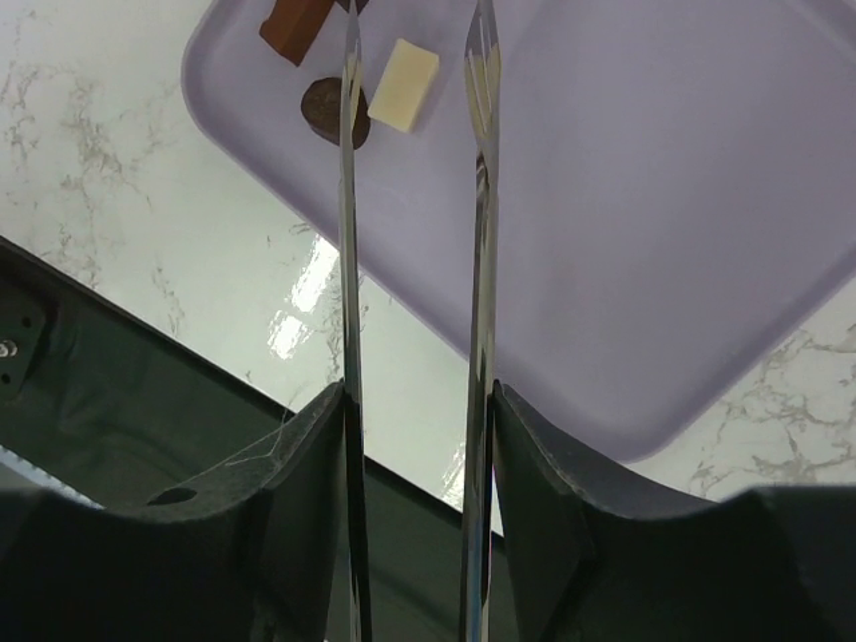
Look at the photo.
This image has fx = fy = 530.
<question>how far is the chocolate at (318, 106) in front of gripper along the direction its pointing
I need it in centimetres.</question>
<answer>approximately 15.4 centimeters</answer>
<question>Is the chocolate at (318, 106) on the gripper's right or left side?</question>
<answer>left</answer>
